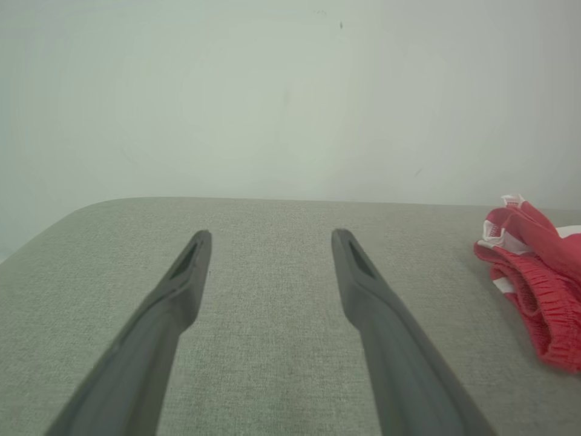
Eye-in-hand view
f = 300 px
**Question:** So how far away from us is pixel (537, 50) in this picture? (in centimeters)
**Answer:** Close to 52.3 cm.

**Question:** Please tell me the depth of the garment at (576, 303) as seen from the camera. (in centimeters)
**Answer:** Estimated at 20.0 cm.

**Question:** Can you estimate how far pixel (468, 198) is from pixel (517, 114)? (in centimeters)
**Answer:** The distance is about 17.5 cm.

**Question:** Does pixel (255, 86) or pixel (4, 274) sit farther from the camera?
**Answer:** The more distant is pixel (255, 86).

